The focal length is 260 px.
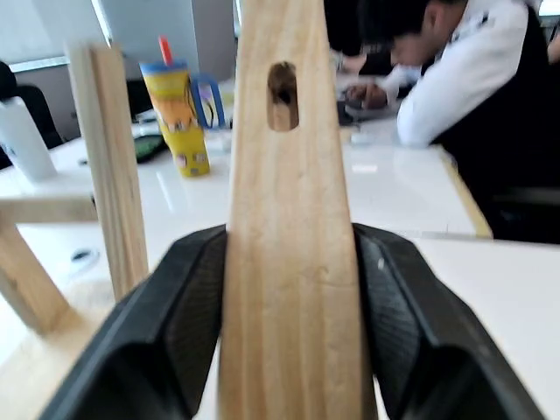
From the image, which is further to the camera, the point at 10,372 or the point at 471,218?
the point at 471,218

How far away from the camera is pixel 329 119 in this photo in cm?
9.4

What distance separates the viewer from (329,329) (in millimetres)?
71

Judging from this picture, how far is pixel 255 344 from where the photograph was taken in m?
0.072

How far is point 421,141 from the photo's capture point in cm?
61.1

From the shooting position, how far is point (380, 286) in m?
0.064

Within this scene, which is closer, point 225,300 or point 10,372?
point 225,300

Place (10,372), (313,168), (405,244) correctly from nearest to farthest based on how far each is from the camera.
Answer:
(405,244) → (313,168) → (10,372)

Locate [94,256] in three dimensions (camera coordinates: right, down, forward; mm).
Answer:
(-270, 48, 378)

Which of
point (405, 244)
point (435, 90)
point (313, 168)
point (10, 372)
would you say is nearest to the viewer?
point (405, 244)

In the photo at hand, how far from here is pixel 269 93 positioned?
0.101m

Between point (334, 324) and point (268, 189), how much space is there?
0.150 ft

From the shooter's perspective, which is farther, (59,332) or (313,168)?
(59,332)

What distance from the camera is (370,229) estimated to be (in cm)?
8.1

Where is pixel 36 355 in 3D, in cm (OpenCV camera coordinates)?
(-22.0, 11.7, 23.2)

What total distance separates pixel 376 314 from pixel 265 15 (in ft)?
0.388

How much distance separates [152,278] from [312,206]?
0.161 feet

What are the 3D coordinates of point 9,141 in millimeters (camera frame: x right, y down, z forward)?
(-638, -188, 606)

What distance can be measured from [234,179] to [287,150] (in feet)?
0.069

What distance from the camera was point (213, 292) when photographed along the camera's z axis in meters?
0.073

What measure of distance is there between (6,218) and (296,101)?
0.769 ft

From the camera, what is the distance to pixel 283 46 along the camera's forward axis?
10.2 centimetres

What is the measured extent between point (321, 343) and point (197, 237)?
4.4 cm
